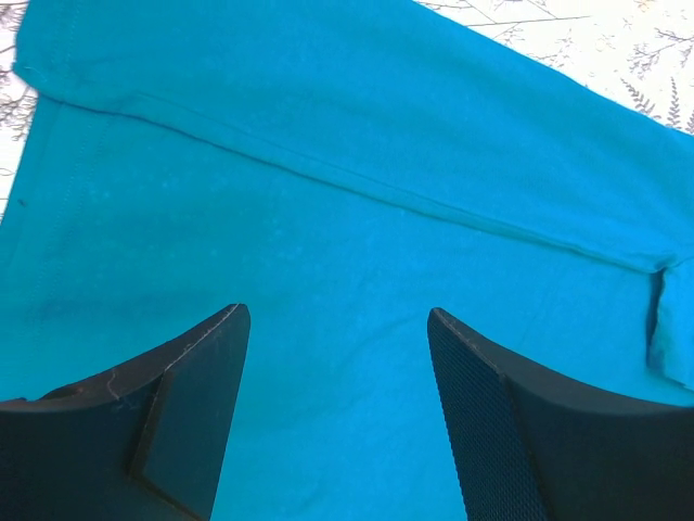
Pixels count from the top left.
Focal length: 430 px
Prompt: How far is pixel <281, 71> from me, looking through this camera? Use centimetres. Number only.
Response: 21.6

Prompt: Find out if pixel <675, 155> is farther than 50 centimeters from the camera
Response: No.

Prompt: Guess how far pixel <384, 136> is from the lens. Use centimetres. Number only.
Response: 23.4

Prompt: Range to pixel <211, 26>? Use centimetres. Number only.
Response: 20.5

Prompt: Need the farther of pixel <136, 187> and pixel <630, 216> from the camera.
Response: pixel <630, 216>

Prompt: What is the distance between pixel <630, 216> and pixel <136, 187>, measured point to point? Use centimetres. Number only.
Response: 31.1

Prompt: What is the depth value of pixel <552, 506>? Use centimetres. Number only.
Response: 6.6

